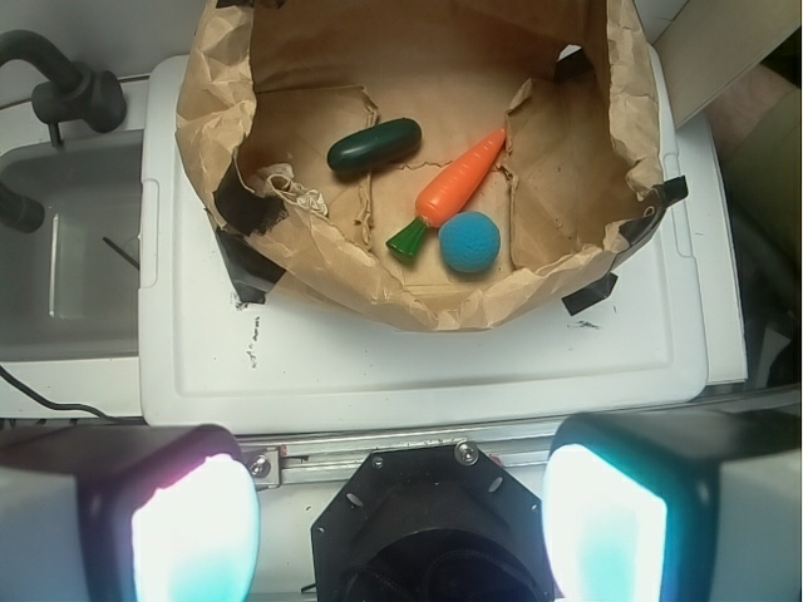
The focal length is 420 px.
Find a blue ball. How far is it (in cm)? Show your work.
Location: (469, 241)
Opposite edges: (465, 213), (475, 273)
Apparent size = √((475 - 465)² + (273 - 213)²) = 61 px
Real size ≈ 4.0 cm
Distance from the camera = focal length × real size / apparent size = 420 × 4.0 / 61 = 27.5 cm
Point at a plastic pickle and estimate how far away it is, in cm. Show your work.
Location: (373, 144)
Opposite edges: (327, 164), (421, 131)
Apparent size = √((421 - 327)² + (164 - 131)²) = 100 px
Real size ≈ 7.2 cm
Distance from the camera = focal length × real size / apparent size = 420 × 7.2 / 100 = 30.2 cm
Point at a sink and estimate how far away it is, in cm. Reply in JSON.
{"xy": [63, 251], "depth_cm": 30.8}
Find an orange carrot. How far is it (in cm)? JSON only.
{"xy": [459, 184], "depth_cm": 28.4}
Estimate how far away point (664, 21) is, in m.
0.283
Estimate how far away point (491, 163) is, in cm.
29.3
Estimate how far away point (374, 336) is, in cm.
29.5
